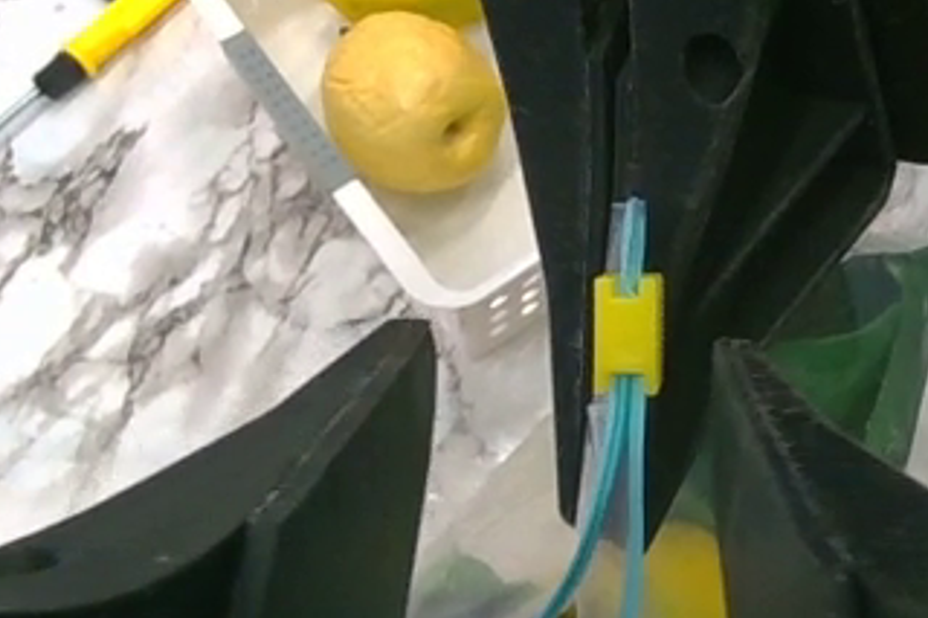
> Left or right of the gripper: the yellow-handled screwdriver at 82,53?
left
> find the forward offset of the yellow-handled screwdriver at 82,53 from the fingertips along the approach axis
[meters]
0.297
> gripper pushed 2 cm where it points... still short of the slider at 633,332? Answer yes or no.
no
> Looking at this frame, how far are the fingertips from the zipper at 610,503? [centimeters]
2.9
